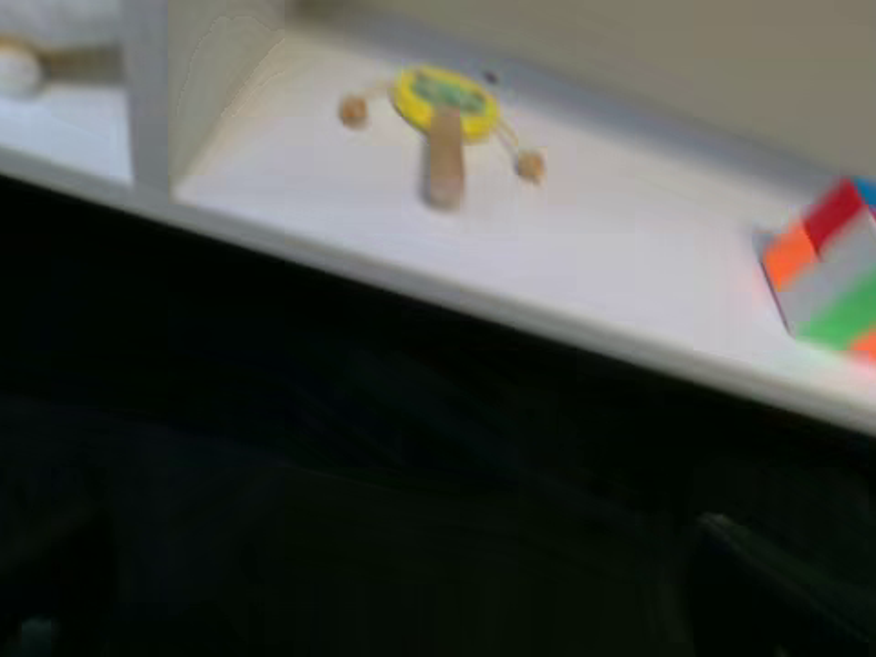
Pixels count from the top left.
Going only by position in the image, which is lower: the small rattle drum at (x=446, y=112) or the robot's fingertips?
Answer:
In the image, the robot's fingertips appear lower than the small rattle drum at (x=446, y=112).
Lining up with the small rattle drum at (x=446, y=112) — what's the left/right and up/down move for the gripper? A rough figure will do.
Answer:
The move is 2 cm to the right and 3 cm up.
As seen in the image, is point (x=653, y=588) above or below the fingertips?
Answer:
Point (x=653, y=588) appears below the fingertips in the image.
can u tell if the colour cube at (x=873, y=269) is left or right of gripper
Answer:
For the colour cube at (x=873, y=269), it's right.
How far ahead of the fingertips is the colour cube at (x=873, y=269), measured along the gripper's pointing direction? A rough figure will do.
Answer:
13 cm or so.
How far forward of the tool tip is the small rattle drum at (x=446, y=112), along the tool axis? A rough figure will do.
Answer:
Around 21 cm forward.
